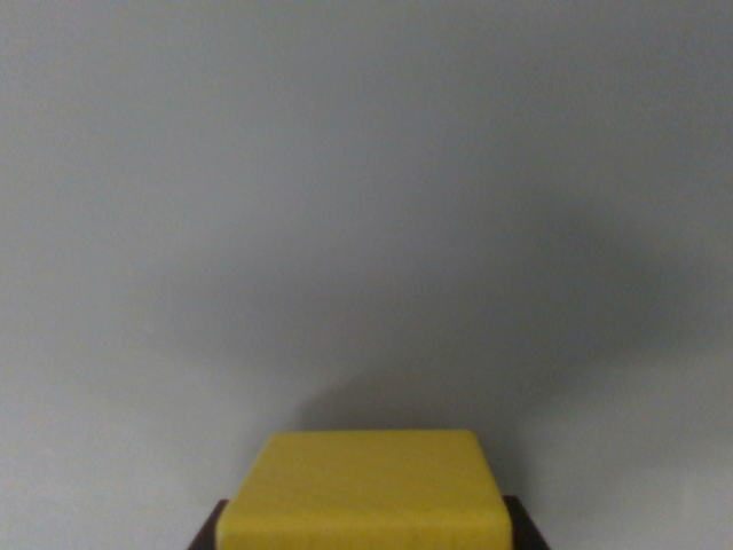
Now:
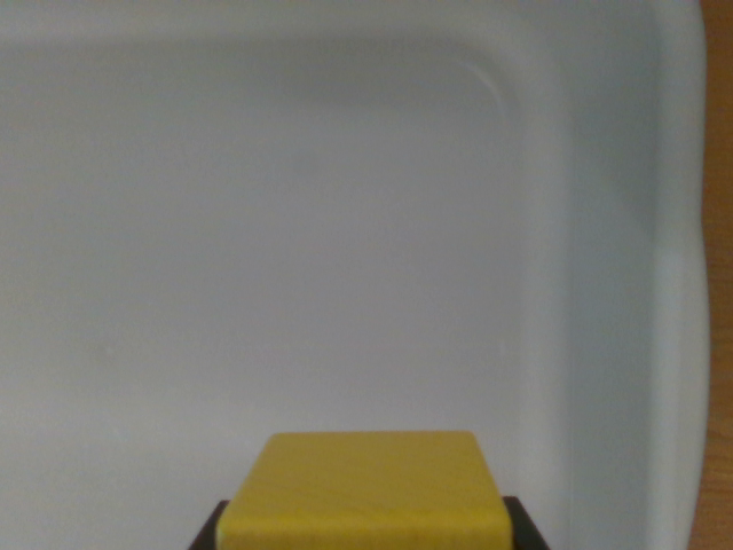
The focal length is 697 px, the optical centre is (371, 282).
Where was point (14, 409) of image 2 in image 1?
out of view
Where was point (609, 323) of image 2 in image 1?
out of view
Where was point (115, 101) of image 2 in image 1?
out of view
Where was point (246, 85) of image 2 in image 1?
out of view
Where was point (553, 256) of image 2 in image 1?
out of view
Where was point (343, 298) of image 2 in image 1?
[259, 356]
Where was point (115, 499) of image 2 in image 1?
out of view
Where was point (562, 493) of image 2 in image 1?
out of view
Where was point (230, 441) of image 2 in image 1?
out of view
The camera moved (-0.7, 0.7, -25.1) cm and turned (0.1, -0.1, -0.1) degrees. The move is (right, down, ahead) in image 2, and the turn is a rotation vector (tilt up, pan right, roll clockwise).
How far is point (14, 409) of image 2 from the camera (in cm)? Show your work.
Match in image 1: out of view, so can't triangulate
Estimated depth ≈ 41.5 cm
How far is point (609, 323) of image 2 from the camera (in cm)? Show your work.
Match in image 1: out of view, so can't triangulate
Estimated depth ≈ 38.4 cm
